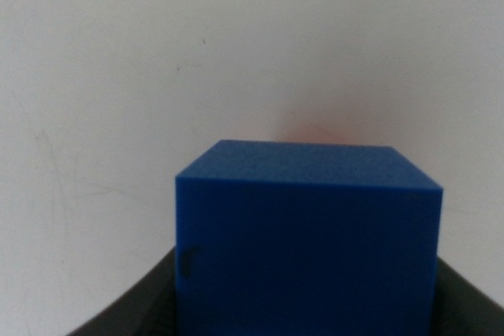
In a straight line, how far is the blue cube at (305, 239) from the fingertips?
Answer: 2.7 cm
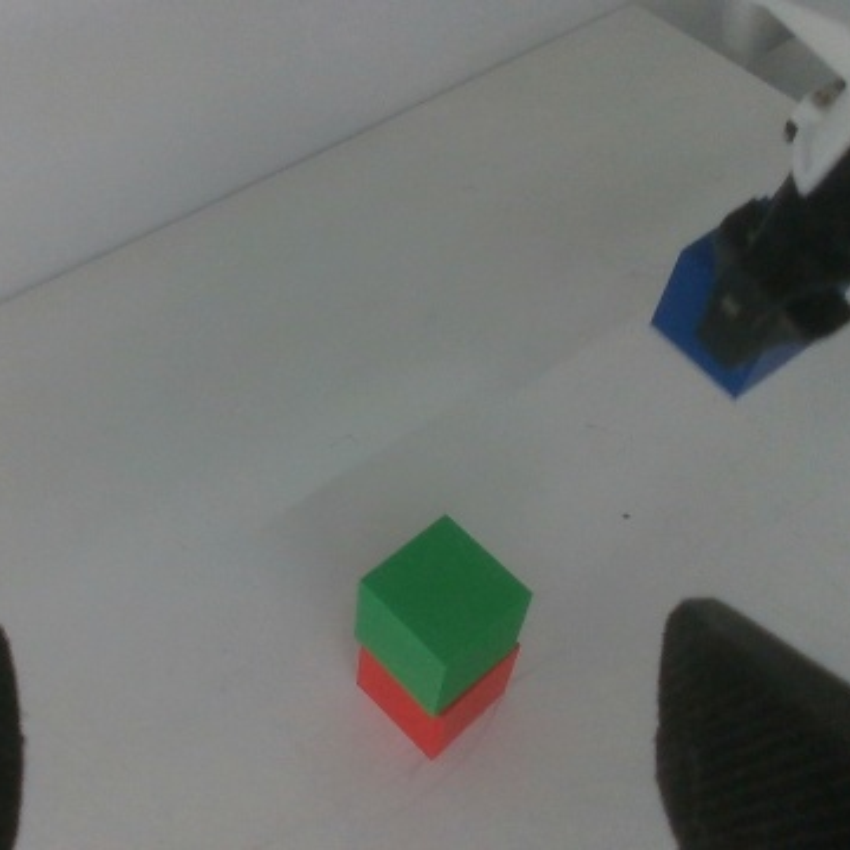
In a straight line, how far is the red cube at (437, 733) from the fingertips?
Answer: 35.5 cm
